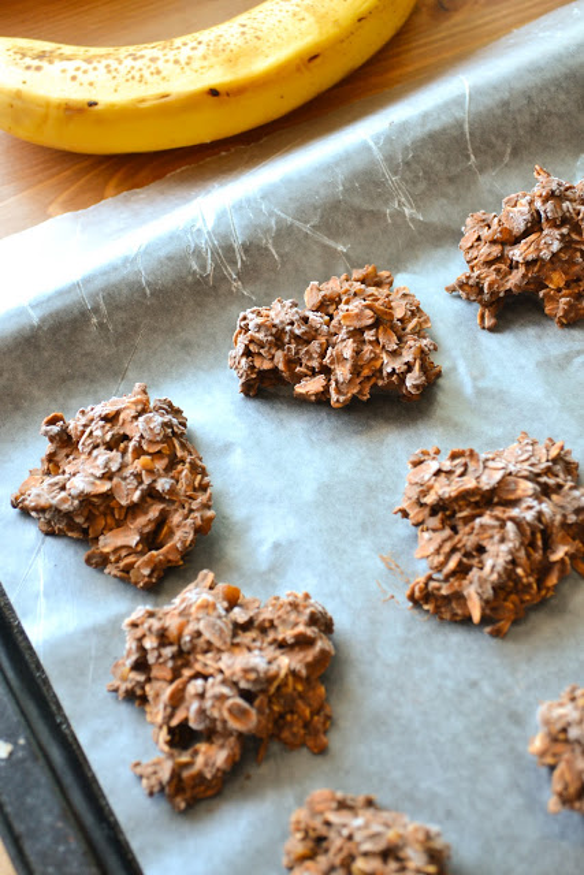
<question>How far apart, point to point, are the surface at (430,197) and the nut chunk located at (223,681)?</question>
<answer>20.0 centimetres</answer>
<question>distance camera the nut chunk located at (223,681)</question>
<answer>32.6 centimetres</answer>
<question>depth of the surface at (183,358)</question>
<answer>41.8 centimetres</answer>
<question>Find the distance between the surface at (183,358) and the surface at (286,69).</question>
<answer>11.3 centimetres</answer>
<question>Along the viewing direction, how far away is the surface at (430,197)?</question>
<answer>44.0 centimetres</answer>
<question>How much distance separates the camera from the surface at (115,465)?</question>
<answer>36.9 centimetres</answer>
<question>The surface at (286,69) is how far from the camera?</question>
<answer>44.2 centimetres</answer>
